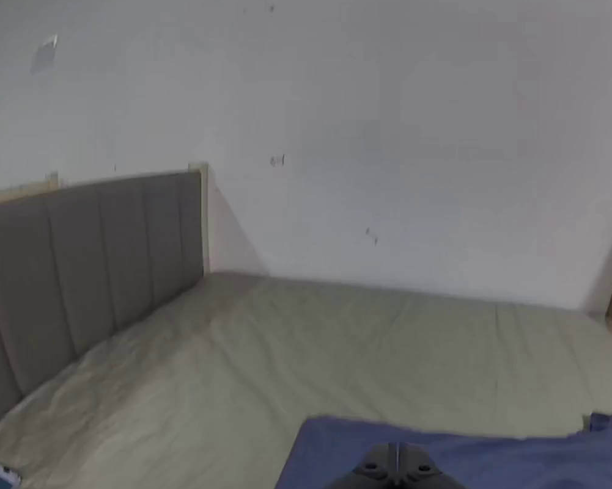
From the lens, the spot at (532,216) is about 38.1 in away.
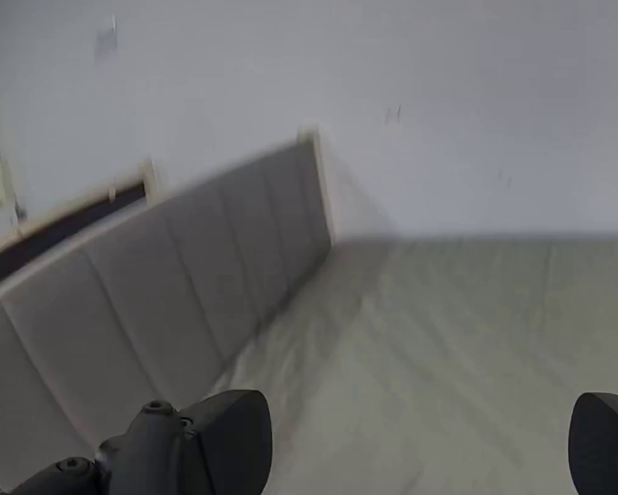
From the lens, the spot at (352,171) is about 44.9 in away.
